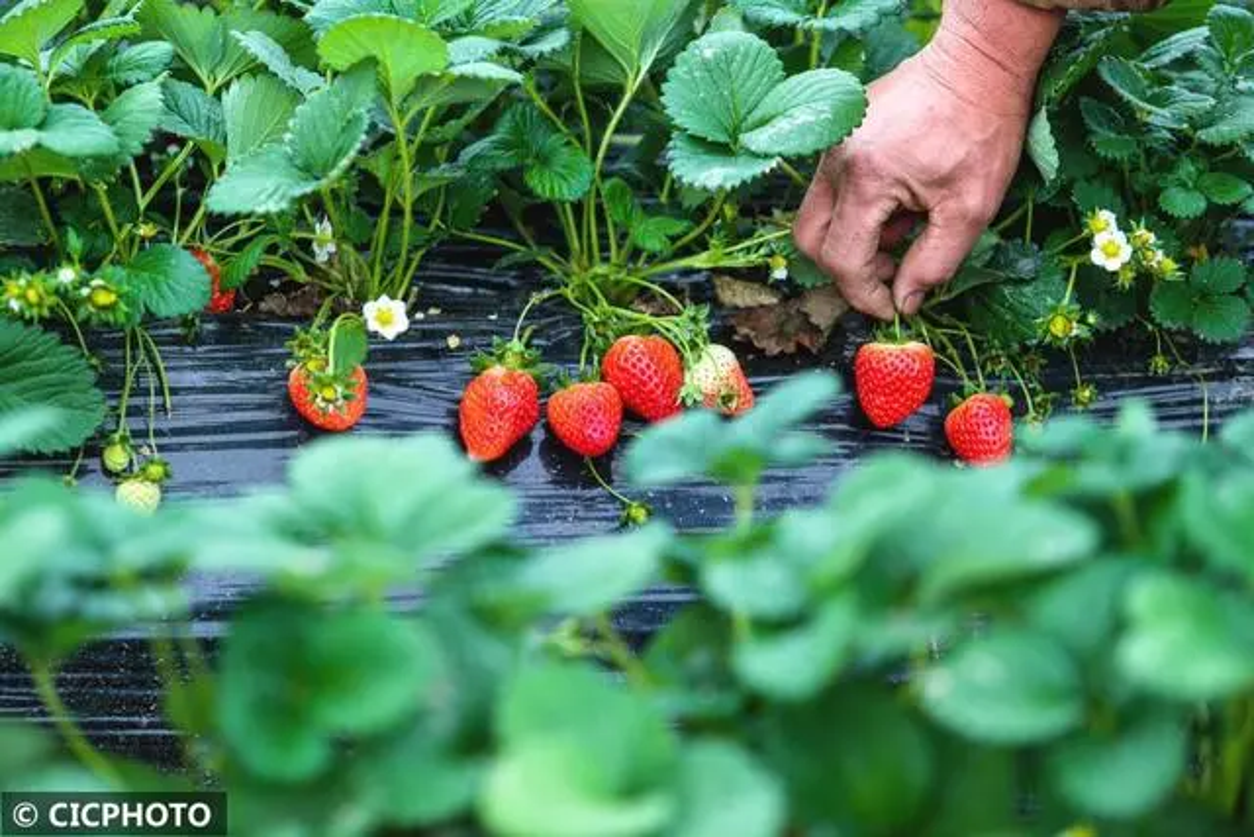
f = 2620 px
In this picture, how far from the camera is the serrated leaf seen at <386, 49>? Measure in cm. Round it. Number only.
127

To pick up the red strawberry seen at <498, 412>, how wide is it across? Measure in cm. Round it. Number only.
4

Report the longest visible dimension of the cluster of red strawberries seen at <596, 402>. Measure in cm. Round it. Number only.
15

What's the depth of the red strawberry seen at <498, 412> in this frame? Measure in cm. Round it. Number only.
132

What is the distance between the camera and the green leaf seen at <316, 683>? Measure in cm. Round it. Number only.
77

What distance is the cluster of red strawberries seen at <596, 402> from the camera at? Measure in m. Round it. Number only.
1.33

